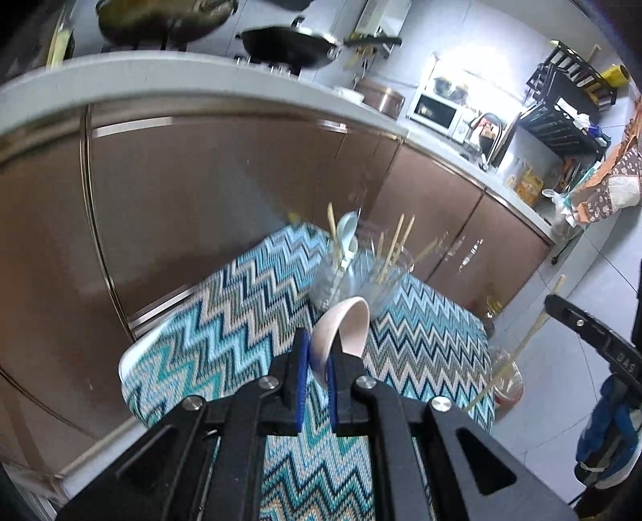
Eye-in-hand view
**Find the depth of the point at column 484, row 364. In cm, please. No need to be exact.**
44 cm

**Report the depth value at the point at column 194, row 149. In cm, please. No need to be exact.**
26 cm

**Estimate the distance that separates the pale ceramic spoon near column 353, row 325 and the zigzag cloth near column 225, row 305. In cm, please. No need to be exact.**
30 cm

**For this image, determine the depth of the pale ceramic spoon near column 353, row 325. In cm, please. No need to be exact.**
13 cm

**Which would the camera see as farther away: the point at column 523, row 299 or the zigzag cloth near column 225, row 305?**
The point at column 523, row 299

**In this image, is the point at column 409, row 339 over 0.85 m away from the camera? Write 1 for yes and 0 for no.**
0

